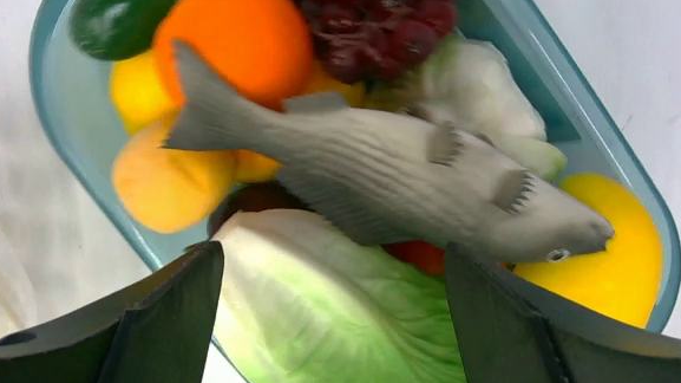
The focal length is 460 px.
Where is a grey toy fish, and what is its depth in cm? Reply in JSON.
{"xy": [393, 177], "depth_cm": 20.6}
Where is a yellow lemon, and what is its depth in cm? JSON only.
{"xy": [141, 101], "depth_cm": 26.4}
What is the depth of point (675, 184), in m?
0.318
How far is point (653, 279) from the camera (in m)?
0.218
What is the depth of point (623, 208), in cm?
22.5
